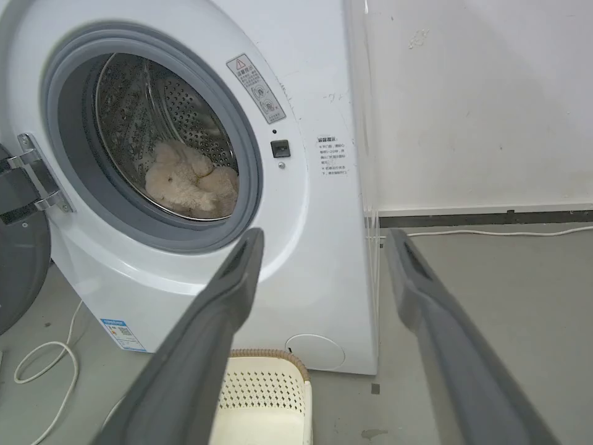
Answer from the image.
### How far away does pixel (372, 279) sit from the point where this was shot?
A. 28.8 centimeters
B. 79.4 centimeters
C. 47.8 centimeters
C

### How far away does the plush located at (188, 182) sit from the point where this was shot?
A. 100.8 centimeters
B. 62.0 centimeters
B

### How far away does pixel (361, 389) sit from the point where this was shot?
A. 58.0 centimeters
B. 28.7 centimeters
A

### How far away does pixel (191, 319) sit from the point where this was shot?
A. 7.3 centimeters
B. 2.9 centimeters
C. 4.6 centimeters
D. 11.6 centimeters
A

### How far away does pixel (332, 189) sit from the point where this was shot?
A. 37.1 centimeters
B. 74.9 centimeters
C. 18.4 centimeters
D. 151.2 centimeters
A

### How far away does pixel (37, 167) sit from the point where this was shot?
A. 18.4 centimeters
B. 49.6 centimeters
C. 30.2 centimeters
B

